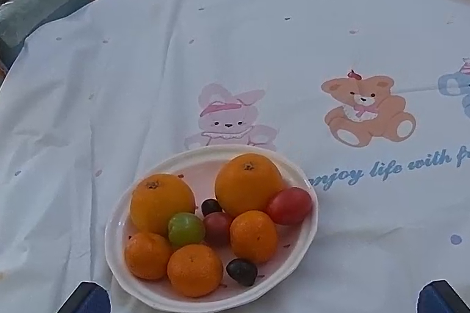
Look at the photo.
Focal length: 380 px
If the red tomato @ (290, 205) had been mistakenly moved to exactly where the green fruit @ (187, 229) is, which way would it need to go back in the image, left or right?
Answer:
right
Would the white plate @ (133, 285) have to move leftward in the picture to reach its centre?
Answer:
no
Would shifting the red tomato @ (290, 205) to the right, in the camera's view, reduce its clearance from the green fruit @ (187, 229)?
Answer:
no
